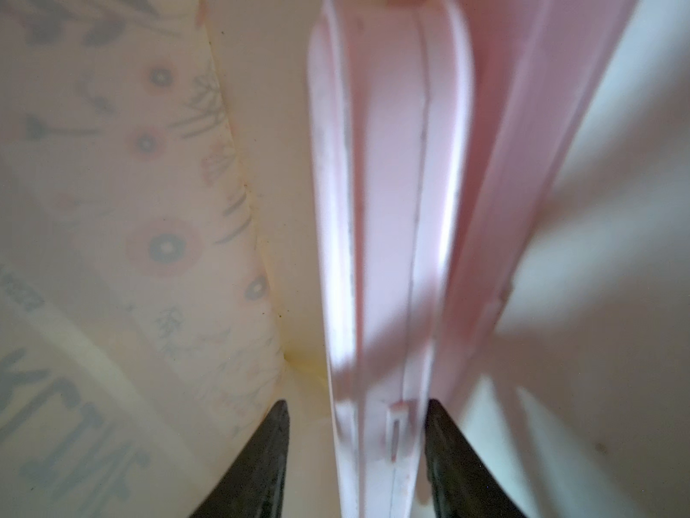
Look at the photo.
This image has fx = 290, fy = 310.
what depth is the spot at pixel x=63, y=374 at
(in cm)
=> 11.9
